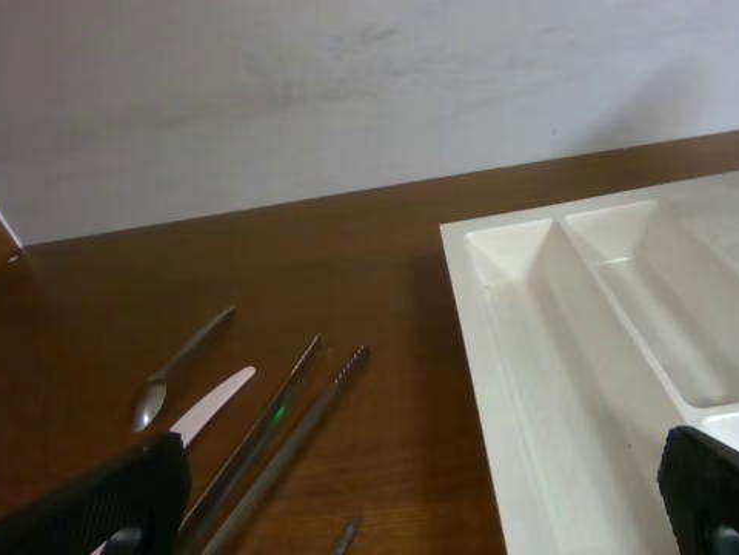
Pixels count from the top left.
does the metal utensil located at 151,398 fall within 20 in of gripper tips
Answer yes or no.
yes
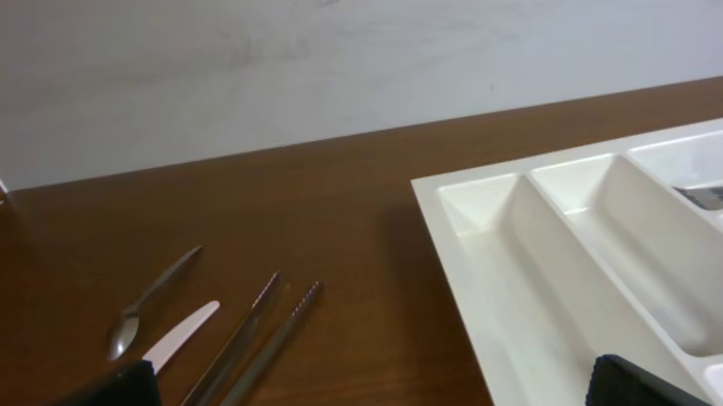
does the metal utensil located at 125,331 fall within 7 in of gripper tips
Answer yes or no.
no
